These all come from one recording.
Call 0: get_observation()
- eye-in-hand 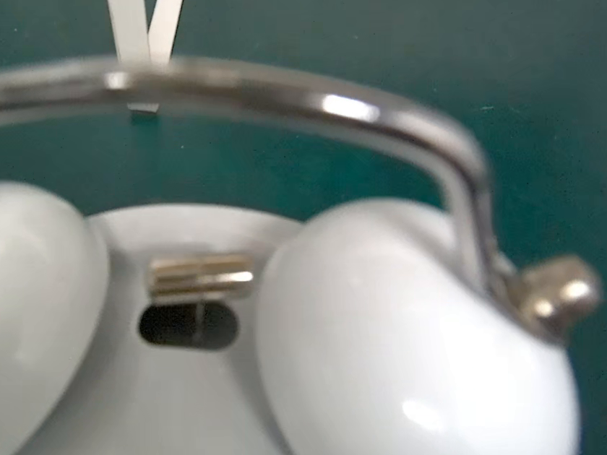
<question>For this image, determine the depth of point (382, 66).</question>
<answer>9.4 inches</answer>
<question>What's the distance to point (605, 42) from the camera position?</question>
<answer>10.4 inches</answer>
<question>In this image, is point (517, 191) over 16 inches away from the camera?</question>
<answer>no</answer>
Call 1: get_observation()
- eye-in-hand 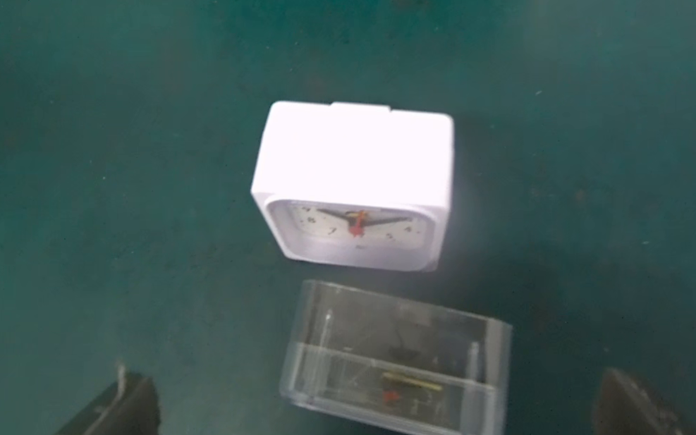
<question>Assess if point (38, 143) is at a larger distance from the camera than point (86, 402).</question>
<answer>yes</answer>
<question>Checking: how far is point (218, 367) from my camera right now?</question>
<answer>7.5 inches</answer>
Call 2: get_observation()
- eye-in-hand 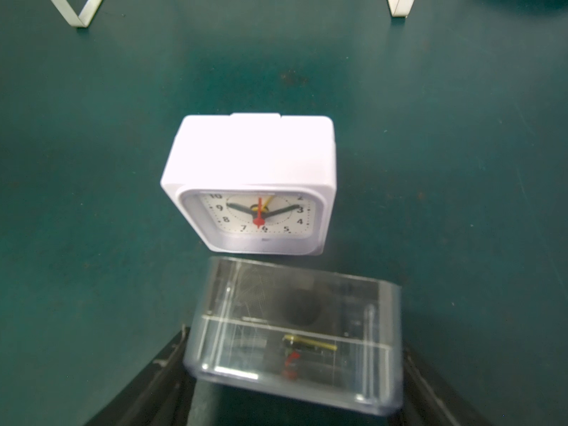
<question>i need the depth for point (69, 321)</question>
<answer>4.7 inches</answer>
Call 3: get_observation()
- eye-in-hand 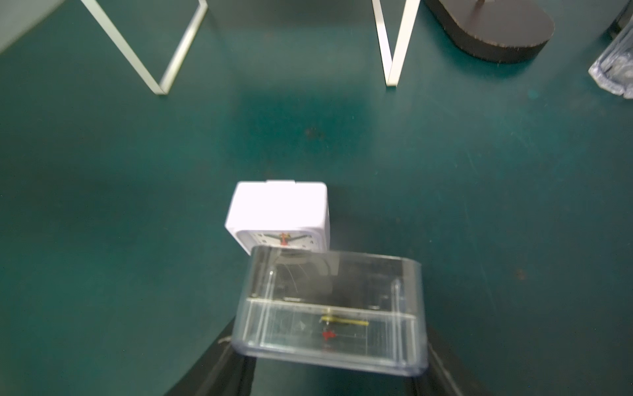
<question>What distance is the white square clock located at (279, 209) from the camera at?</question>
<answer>5.5 inches</answer>
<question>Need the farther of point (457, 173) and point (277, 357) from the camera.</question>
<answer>point (457, 173)</answer>
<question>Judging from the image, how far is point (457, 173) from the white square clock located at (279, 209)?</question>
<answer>7.1 inches</answer>
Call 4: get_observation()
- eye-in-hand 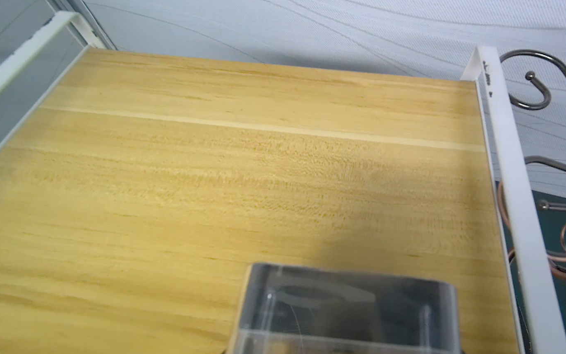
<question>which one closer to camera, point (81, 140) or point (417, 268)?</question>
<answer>point (417, 268)</answer>
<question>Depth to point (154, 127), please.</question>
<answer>7.4 inches</answer>
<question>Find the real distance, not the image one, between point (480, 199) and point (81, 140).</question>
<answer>9.0 inches</answer>
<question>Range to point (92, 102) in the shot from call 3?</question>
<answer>11.4 inches</answer>
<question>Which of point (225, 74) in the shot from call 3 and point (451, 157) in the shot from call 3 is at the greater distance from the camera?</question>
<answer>point (225, 74) in the shot from call 3</answer>
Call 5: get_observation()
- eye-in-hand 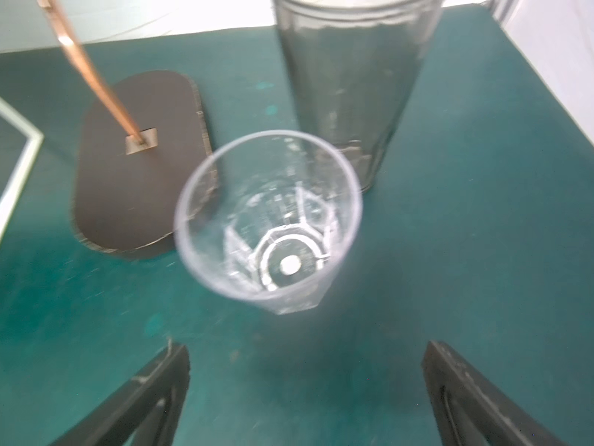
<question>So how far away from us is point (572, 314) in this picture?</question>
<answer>6.6 inches</answer>
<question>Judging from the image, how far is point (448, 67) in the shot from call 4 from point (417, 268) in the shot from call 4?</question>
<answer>14.4 inches</answer>
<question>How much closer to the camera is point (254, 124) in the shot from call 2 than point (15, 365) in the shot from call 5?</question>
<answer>3.4 inches</answer>
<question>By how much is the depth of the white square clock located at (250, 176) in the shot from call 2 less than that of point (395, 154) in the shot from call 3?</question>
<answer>5.8 inches</answer>
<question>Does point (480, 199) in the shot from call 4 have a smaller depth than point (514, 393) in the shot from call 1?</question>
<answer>yes</answer>
